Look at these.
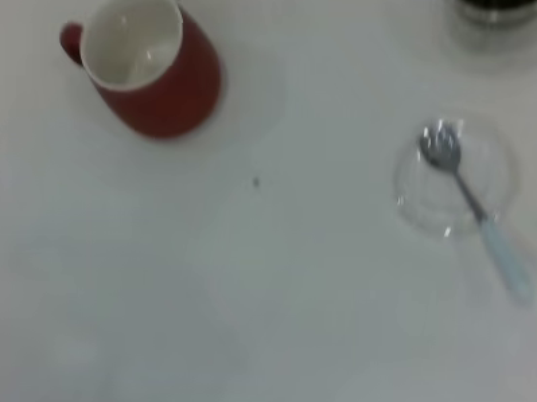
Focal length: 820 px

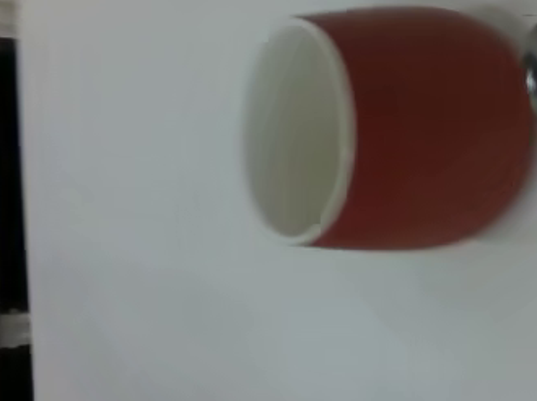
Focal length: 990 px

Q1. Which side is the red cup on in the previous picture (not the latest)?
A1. left

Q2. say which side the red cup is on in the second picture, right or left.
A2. right

